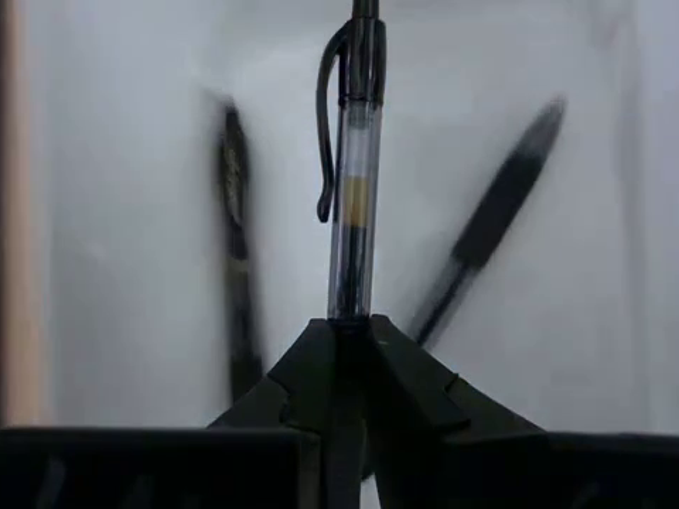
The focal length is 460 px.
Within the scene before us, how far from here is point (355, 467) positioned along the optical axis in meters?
0.098

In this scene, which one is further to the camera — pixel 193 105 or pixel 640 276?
pixel 193 105

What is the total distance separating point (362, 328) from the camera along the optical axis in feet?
0.324

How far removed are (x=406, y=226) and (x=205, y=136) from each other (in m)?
0.085

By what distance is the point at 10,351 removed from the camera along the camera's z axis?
18.9 cm

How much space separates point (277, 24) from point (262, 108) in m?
0.033

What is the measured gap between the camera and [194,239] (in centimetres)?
17.5

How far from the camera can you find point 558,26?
0.152m

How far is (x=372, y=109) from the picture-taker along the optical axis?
0.108m

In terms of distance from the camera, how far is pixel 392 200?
0.525 feet

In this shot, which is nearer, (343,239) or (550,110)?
(343,239)

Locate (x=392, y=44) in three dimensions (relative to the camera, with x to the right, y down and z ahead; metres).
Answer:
(0.018, -0.074, 0.162)

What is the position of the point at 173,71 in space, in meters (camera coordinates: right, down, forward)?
(-0.068, -0.075, 0.182)

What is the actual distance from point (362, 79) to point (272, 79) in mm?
74

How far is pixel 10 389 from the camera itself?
0.620 ft

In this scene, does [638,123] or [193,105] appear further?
[193,105]

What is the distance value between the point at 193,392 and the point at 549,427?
126 mm

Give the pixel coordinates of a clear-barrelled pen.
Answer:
[352,168]
